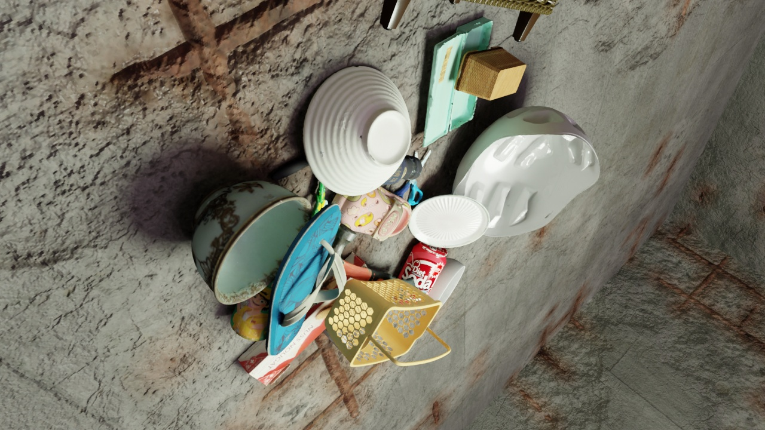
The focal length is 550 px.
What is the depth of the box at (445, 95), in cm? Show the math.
Endpoints: (492, 21), (423, 146)
Physical size: about 23.0 cm
Apparent size = sqrt((492 - 423)^2 + (146 - 21)^2) = 143 px
Distance = focal length * physical size / apparent size = 550 * 23.0 / 143 = 88.5 cm
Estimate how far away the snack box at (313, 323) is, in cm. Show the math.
Endpoints: (249, 374), (366, 266)
Physical size: about 28.4 cm
Apparent size = sqrt((366 - 249)^2 + (374 - 266)^2) = 159 px
Distance = focal length * physical size / apparent size = 550 * 28.4 / 159 = 98.2 cm
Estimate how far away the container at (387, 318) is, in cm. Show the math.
Endpoints: (326, 317), (435, 316)
Physical size: about 18.3 cm
Apparent size = sqrt((435 - 326)^2 + (317 - 316)^2) = 109 px
Distance = focal length * physical size / apparent size = 550 * 18.3 / 109 = 92.3 cm
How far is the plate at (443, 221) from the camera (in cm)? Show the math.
Endpoints: (408, 221), (489, 221)
Physical size: about 15.7 cm
Apparent size = 489 - 408 = 81 px
Distance = focal length * physical size / apparent size = 550 * 15.7 / 81 = 106.6 cm
